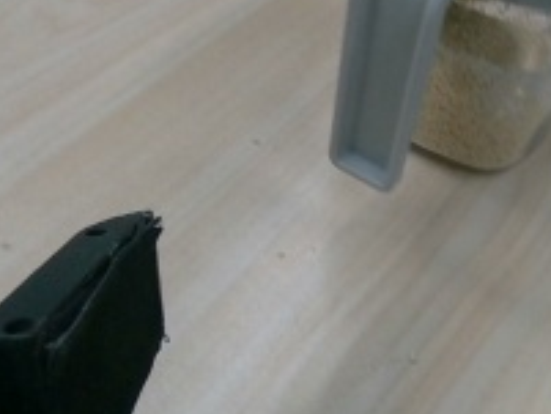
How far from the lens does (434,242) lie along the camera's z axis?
0.608ft

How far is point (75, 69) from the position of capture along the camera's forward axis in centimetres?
23.5

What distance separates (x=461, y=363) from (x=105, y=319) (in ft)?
0.37

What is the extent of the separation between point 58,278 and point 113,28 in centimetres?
19.2

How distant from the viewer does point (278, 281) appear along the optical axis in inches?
7.07

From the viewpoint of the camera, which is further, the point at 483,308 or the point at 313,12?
the point at 313,12

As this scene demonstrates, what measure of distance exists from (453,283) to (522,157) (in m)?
0.05

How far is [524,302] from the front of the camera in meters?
0.17

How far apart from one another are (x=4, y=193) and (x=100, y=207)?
0.105ft

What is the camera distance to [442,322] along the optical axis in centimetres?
17.0

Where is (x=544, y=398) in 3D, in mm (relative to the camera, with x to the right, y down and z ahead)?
(73, 52, 156)

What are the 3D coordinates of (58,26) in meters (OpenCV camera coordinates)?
(-0.088, -0.074, 0.251)

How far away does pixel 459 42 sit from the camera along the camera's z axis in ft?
0.54

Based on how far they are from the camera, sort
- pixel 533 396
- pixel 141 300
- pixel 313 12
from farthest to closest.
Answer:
pixel 313 12 → pixel 533 396 → pixel 141 300

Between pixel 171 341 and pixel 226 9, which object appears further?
pixel 226 9

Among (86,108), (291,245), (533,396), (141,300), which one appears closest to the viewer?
(141,300)

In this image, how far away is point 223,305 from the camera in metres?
0.18

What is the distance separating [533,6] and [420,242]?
77mm

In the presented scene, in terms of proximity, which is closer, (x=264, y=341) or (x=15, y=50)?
(x=264, y=341)

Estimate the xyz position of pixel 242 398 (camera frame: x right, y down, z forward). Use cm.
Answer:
(-0.8, 5.1, 15.9)

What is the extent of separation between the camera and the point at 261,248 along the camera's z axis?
0.19 meters

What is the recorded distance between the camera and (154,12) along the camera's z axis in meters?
0.26

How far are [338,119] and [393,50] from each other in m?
0.03
